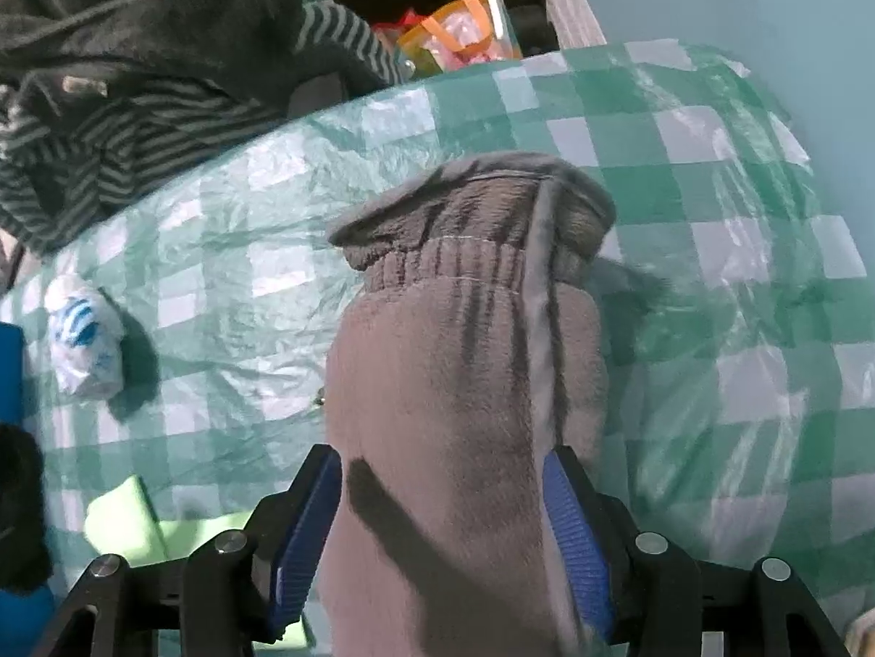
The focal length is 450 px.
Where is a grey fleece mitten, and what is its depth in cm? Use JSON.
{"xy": [463, 357], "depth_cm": 12.1}
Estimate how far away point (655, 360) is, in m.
0.158
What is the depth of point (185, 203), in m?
0.225
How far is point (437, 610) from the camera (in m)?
0.117
